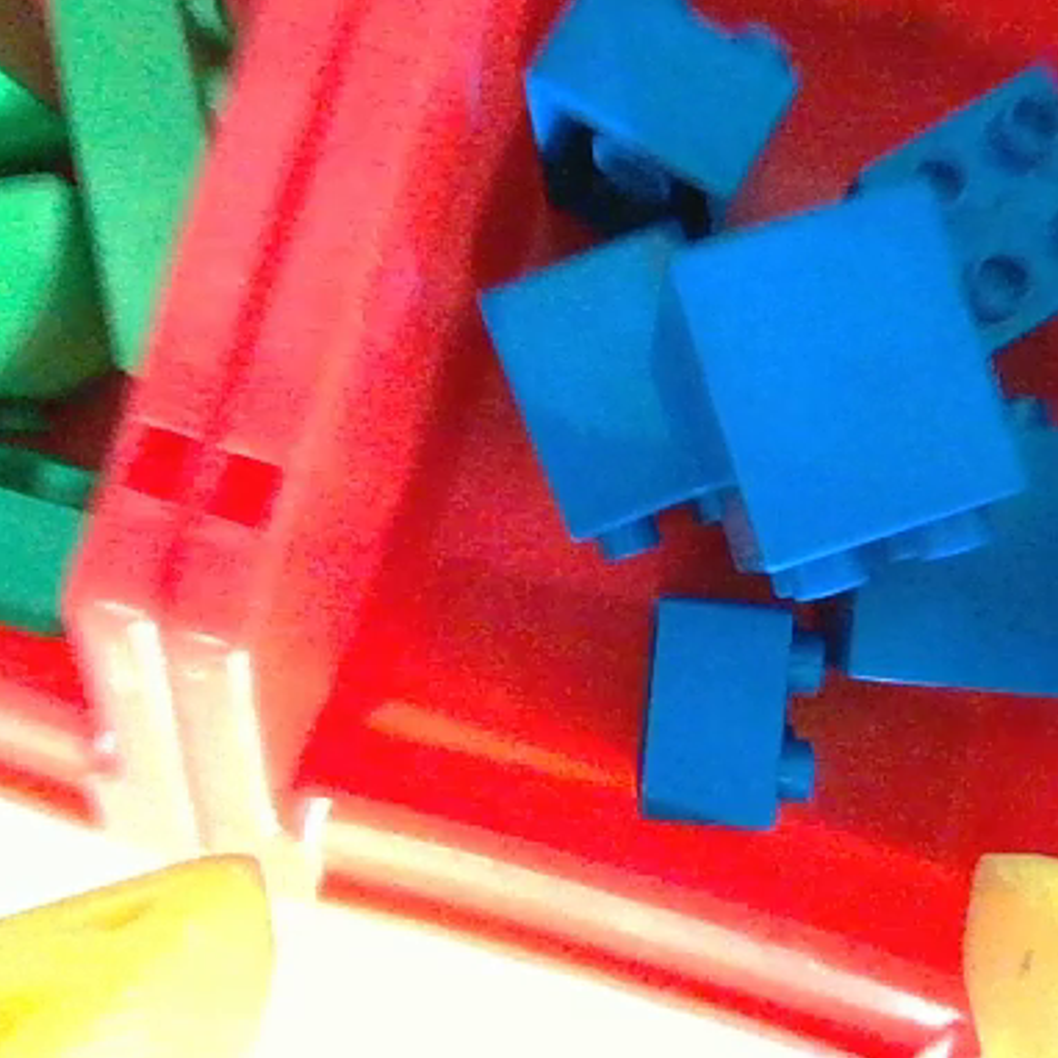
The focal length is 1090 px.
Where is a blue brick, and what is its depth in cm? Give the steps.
Pixel: (721, 757)
Edge pixels: (720, 822), (744, 605)
Size in the image = sqrt((744 - 720)^2 + (822 - 605)^2) = 218 px
Actual size: about 3.0 cm
Distance = focal length * actual size / size in the image = 1090 * 3.0 / 218 = 15.0 cm
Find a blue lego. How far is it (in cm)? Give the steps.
Pixel: (655, 106)
Edge pixels: (541, 51), (748, 169)
Size in the image = sqrt((748 - 541)^2 + (169 - 51)^2) = 238 px
Actual size: about 3.2 cm
Distance = focal length * actual size / size in the image = 1090 * 3.2 / 238 = 14.7 cm
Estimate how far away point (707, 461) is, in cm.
14.2
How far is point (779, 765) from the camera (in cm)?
15.2
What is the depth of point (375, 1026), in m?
0.183
